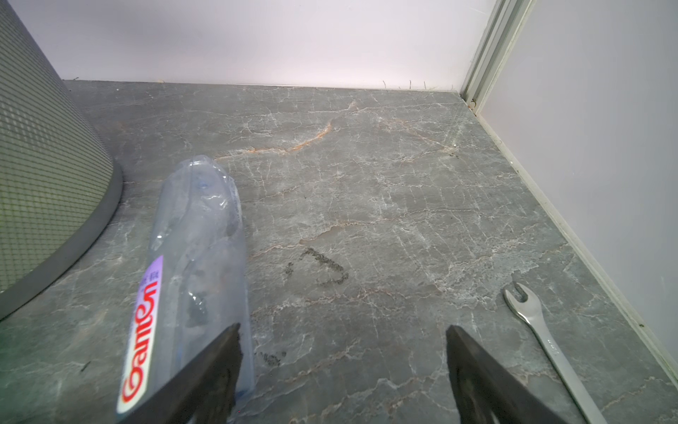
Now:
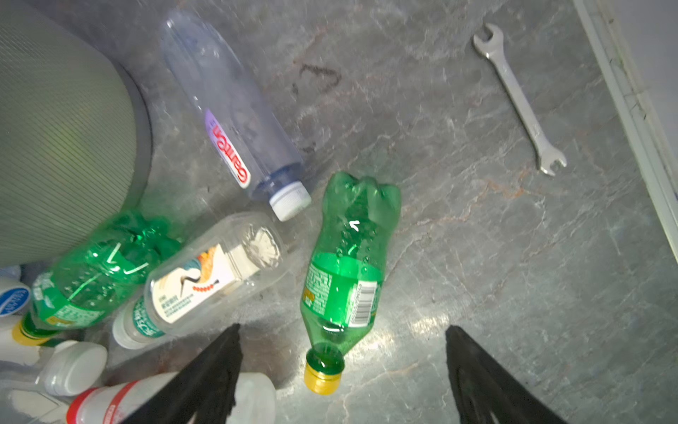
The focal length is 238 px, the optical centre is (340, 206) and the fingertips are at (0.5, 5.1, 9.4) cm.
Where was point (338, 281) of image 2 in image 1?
out of view
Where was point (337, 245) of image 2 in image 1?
out of view
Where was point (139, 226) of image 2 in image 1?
out of view
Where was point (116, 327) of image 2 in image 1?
out of view
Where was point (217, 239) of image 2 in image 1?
out of view
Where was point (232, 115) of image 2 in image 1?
[186, 276]
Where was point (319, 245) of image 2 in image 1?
out of view
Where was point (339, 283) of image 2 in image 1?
out of view
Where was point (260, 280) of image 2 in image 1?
out of view
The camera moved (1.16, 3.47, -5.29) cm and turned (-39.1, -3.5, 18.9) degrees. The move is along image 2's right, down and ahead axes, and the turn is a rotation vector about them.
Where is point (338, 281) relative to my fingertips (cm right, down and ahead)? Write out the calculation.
Match in image 1: out of view, so can't triangulate
Depth ≈ 16.8 cm
Right of the camera ≈ -0.1 cm
Down from the camera ≈ 4.9 cm
Offset = (right, down, depth) - fingertips = (-0.1, 4.9, 16.8) - (0.5, 5.1, 9.4) = (-0.6, -0.2, 7.4) cm
Would the fingertips close on that exact spot? no
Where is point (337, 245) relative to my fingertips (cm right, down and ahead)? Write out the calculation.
Match in image 1: out of view, so can't triangulate
Depth ≈ 17.4 cm
Right of the camera ≈ -0.3 cm
Down from the camera ≈ 2.6 cm
Offset = (right, down, depth) - fingertips = (-0.3, 2.6, 17.4) - (0.5, 5.1, 9.4) = (-0.8, -2.5, 8.0) cm
Would the fingertips close on that exact spot? no
